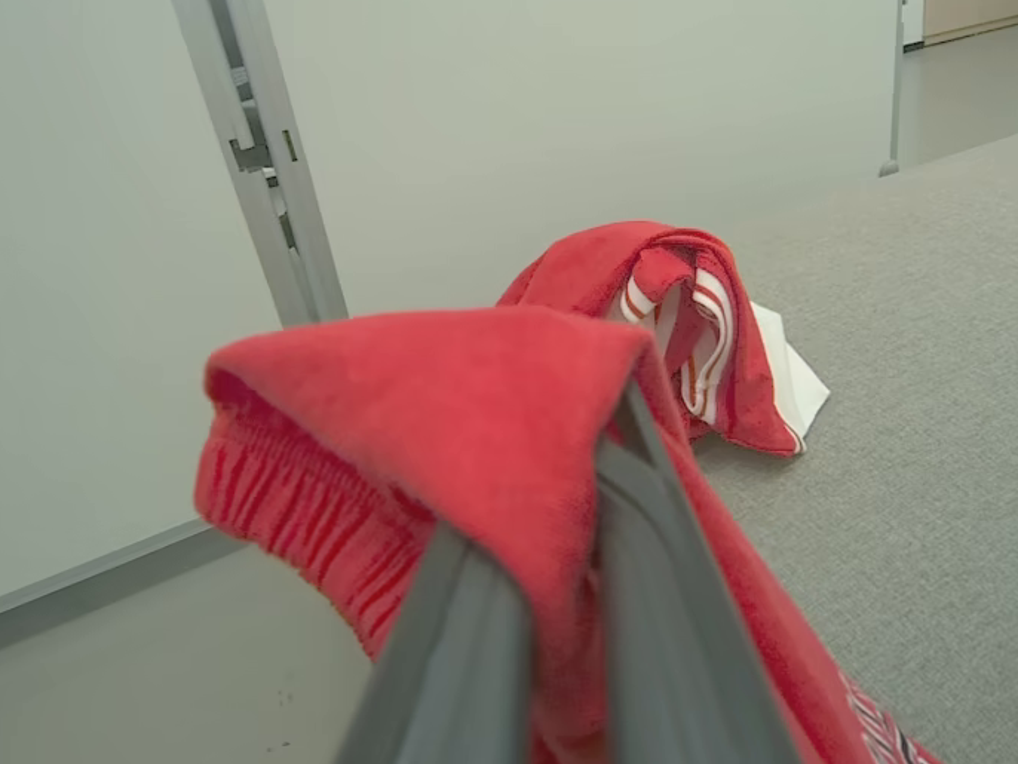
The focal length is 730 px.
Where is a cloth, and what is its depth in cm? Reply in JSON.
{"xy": [644, 275], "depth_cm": 35.7}
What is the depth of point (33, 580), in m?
0.811
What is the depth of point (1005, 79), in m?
2.689
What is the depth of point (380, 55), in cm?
81.3
